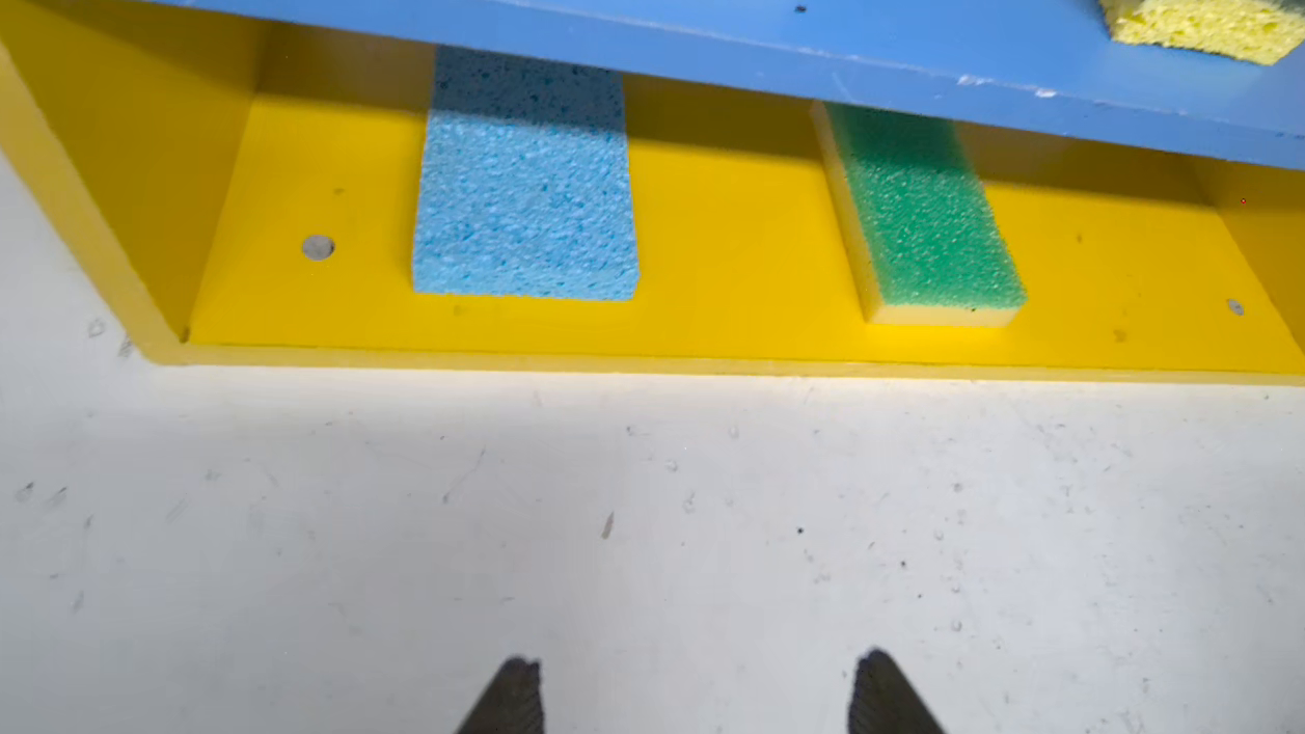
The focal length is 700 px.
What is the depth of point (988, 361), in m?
0.295
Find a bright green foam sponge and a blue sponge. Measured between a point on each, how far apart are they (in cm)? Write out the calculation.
Bright green foam sponge: pixel (929, 257), depth ≈ 28.7 cm
Blue sponge: pixel (527, 210), depth ≈ 25.0 cm
Difference in the image plane ≈ 15.6 cm
Depth difference = 28.7 − 25.0 = 3.7 cm
Distance = √(difference in the image plane² + depth difference²) = √(15.6² + 3.7²) = 16.0 cm
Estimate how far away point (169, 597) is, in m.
0.187
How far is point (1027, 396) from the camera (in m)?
0.306
